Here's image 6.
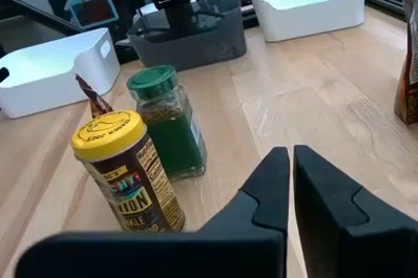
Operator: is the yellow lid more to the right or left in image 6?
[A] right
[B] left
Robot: [B] left
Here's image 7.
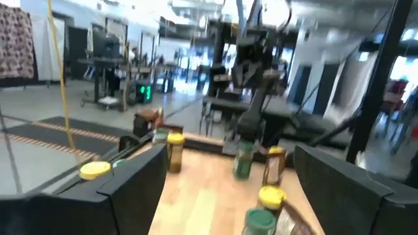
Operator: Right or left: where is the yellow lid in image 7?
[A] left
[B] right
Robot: [A] left
